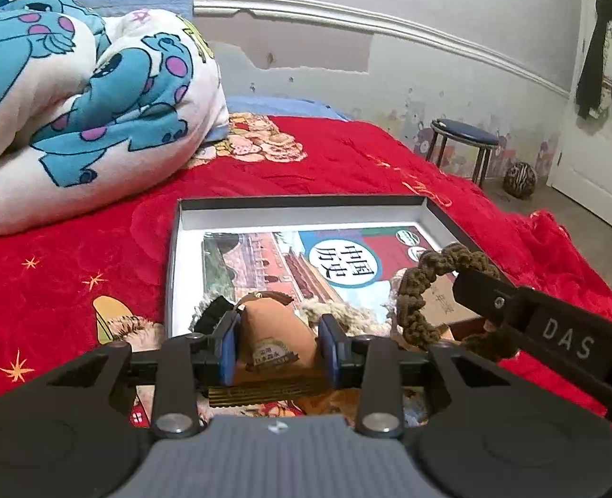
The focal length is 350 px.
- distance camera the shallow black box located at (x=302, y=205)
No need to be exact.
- Roughly 42 cm.
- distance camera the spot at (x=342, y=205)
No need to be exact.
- Roughly 43 cm.
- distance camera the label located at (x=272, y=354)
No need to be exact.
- Roughly 13 cm.
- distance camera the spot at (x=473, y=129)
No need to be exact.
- Roughly 133 cm.
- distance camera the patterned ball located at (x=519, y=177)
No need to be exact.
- Roughly 199 cm.
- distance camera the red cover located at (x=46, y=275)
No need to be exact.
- Roughly 29 cm.
